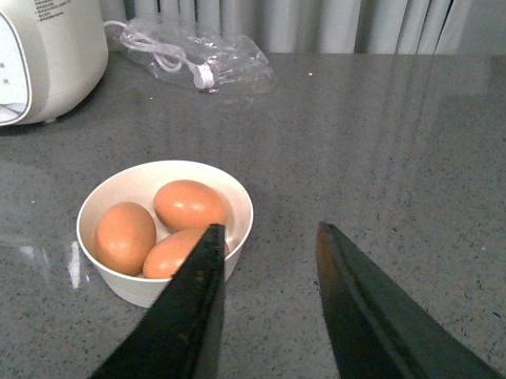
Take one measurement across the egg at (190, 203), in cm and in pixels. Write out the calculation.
Real size ≈ 5.2 cm
Edges: (154, 206), (223, 201)
Apparent size = √((223 − 154)² + (206 − 201)²) = 69 px
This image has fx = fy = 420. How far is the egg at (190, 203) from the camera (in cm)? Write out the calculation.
Depth = focal length × real size ÷ apparent size = 420 × 5.2 ÷ 69 = 31.7 cm
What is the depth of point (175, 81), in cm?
56.9
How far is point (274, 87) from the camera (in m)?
0.569
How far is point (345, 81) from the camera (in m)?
0.588
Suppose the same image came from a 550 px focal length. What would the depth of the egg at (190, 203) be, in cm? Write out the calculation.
Depth = focal length × real size ÷ apparent size = 550 × 5.2 ÷ 69 = 41.4 cm
